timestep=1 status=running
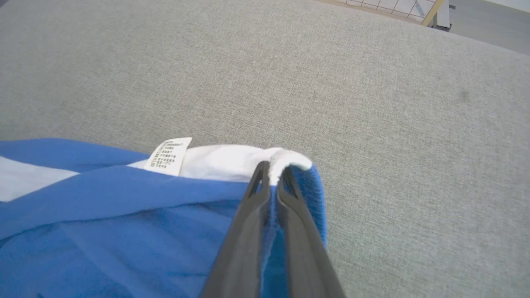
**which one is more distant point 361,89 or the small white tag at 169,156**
Point 361,89

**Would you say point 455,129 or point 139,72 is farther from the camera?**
Point 139,72

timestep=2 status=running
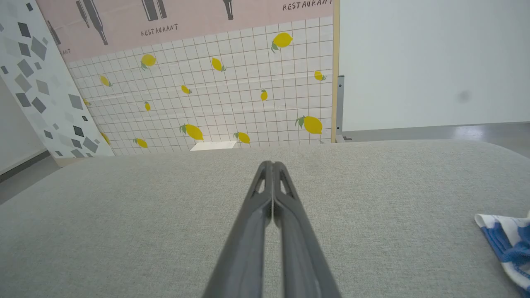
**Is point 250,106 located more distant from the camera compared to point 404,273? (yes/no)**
Yes

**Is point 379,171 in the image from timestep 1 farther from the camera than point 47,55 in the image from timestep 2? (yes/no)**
No

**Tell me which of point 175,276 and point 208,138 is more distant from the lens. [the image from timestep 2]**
Point 208,138

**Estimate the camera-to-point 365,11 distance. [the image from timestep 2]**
82.5 cm

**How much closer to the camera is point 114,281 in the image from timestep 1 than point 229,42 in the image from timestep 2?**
68.8 cm

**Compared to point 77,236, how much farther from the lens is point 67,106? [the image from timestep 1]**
6.2 cm

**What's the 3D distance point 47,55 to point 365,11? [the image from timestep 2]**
149.4 cm

